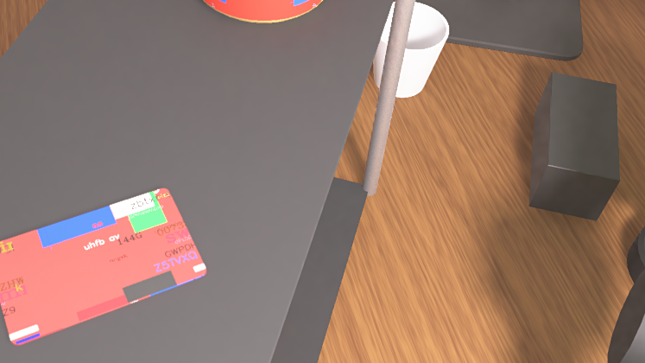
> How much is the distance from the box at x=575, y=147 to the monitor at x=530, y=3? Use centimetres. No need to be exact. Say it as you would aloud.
thirty centimetres
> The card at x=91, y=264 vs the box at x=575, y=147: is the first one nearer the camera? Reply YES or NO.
YES
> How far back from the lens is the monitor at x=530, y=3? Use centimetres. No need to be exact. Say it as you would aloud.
ninety-eight centimetres
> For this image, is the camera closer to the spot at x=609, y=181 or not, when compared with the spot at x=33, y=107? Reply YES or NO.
NO
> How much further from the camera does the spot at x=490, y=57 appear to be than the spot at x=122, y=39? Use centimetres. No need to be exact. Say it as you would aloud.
forty-nine centimetres
